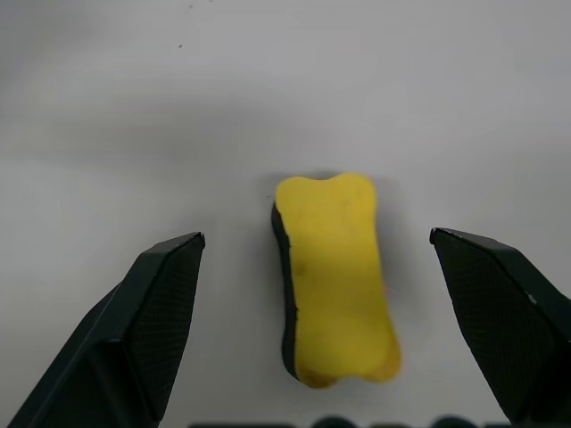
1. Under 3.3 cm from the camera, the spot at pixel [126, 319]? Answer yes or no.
no
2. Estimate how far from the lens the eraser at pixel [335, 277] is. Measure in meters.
0.115 m
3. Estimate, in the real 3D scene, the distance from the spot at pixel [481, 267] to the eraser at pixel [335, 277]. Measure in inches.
1.8 in
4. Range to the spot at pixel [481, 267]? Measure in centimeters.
7.9 cm
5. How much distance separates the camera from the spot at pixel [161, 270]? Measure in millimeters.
72 mm
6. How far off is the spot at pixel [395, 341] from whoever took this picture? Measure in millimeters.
111 mm
